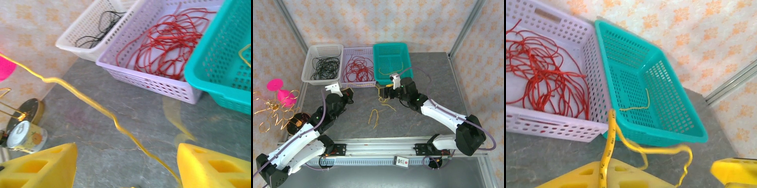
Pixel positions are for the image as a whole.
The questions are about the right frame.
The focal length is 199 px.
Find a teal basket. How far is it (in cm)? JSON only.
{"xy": [667, 91], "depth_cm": 57.1}
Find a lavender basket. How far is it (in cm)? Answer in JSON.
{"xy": [521, 119], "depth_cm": 29.6}
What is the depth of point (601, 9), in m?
0.56
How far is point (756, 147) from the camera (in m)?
0.71
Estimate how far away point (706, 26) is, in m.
0.63
